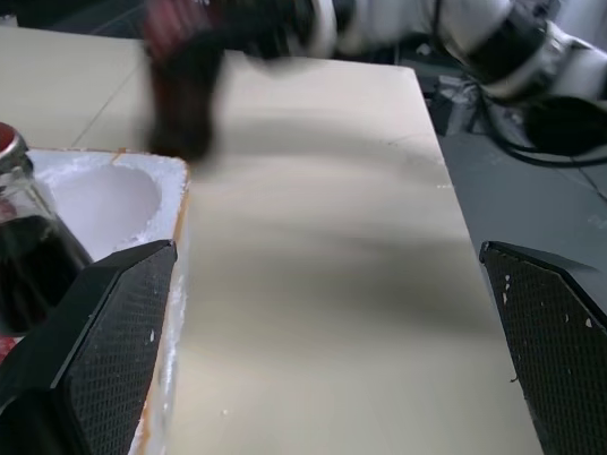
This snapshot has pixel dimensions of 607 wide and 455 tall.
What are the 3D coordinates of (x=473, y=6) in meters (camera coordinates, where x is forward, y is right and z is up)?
(0.317, 0.121, 0.158)

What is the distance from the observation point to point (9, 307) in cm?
15.9

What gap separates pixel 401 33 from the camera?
0.334 meters

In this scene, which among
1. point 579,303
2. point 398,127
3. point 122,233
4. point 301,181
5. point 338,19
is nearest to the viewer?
point 579,303

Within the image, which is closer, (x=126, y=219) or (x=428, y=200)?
(x=126, y=219)

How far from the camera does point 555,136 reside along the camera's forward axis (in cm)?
35.4

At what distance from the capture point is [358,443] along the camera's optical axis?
9.94 inches

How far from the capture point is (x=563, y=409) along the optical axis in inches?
2.94

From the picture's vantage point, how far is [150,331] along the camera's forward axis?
0.085 m

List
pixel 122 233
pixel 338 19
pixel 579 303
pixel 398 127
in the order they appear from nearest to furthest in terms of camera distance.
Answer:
pixel 579 303
pixel 122 233
pixel 338 19
pixel 398 127

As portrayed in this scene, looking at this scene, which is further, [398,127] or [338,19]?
[398,127]

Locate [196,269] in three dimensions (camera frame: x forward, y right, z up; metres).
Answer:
(0.331, -0.080, -0.032)

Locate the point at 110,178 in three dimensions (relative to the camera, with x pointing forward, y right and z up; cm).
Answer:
(26.0, -11.5, 2.9)

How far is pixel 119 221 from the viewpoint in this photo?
241 mm

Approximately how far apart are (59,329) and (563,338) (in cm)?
7.8

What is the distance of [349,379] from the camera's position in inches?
11.06

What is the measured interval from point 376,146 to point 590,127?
0.697 ft

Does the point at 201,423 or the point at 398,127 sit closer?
the point at 201,423

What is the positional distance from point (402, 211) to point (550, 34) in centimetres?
17.9

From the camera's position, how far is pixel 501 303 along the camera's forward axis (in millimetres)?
97

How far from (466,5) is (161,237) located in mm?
265

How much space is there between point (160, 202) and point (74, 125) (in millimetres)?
295

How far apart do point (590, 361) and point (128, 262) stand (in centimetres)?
7.7
